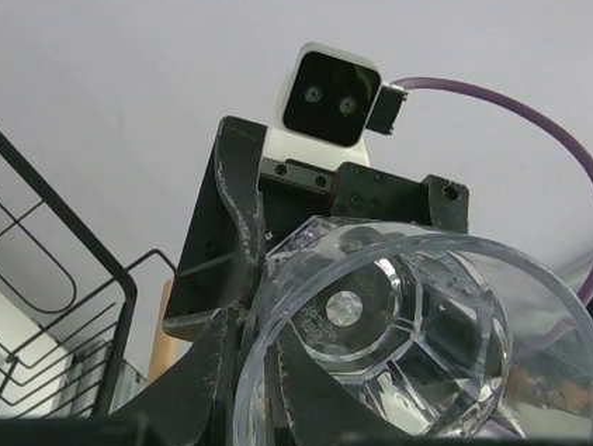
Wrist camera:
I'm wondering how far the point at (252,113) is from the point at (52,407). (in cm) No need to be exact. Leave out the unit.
37
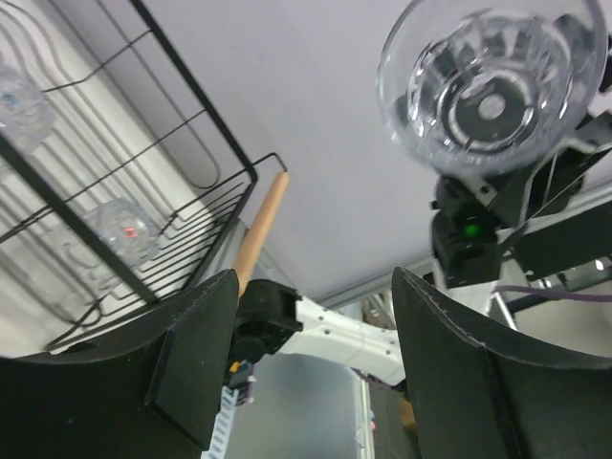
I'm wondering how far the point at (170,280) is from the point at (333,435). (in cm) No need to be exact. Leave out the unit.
47
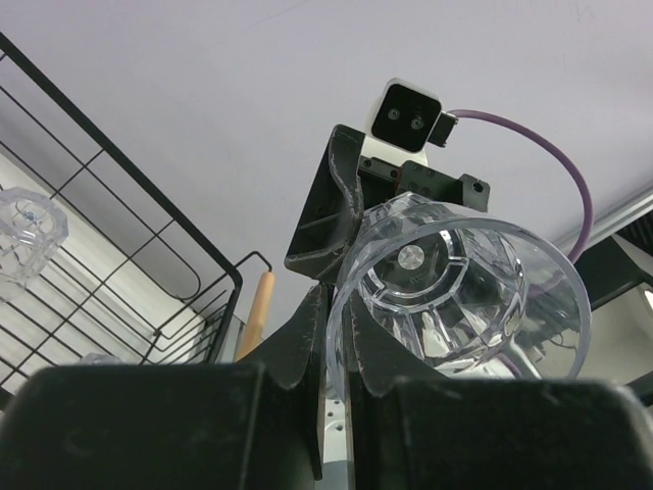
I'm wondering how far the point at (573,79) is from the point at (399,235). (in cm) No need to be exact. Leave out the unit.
61
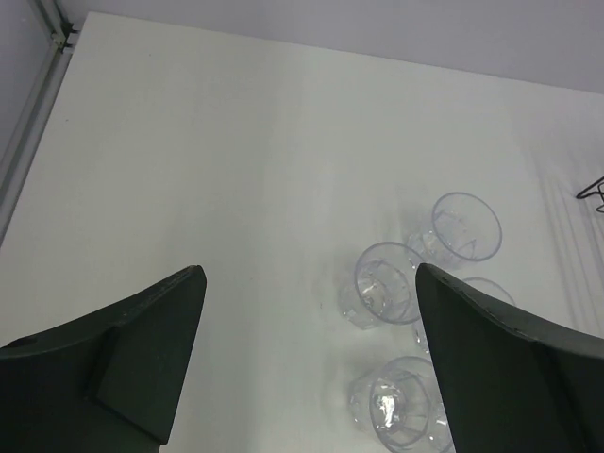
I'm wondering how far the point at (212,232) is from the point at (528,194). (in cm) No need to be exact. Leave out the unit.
46
